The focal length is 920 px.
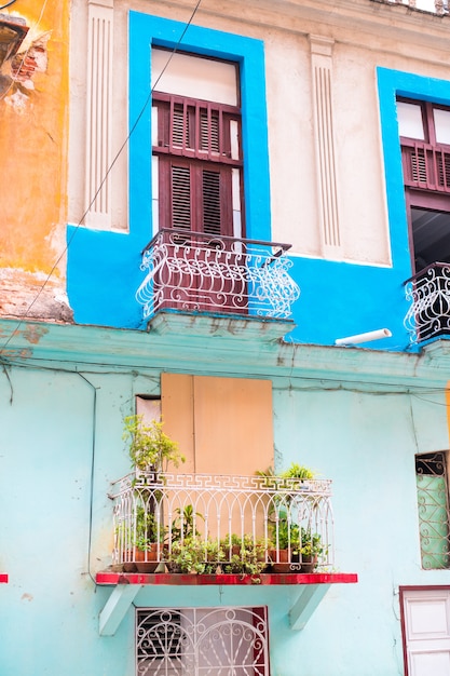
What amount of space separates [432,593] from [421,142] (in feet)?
18.2

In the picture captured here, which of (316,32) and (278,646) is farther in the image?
(316,32)

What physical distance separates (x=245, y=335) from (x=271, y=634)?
2.95m

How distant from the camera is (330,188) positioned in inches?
422

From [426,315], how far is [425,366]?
27.4 inches

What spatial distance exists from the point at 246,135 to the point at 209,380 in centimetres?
298

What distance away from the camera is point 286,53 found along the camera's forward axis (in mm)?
11102

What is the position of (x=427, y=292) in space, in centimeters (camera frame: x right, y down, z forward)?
(239, -54, 1084)

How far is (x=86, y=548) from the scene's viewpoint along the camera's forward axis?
855 centimetres

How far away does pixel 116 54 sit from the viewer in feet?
33.2

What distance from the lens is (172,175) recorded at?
33.7ft

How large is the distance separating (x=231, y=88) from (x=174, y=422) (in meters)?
4.20

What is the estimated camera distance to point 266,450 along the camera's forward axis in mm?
9523

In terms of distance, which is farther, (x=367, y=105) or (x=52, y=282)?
(x=367, y=105)

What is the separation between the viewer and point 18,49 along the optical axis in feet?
31.2

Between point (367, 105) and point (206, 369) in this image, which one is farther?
point (367, 105)

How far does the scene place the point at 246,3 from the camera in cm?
1096

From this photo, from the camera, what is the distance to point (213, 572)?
7980 mm

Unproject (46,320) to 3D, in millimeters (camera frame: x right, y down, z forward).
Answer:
(-1722, -172, 8898)

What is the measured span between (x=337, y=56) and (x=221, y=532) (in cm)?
601

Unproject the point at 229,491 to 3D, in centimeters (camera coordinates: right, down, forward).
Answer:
(4, 147, 878)
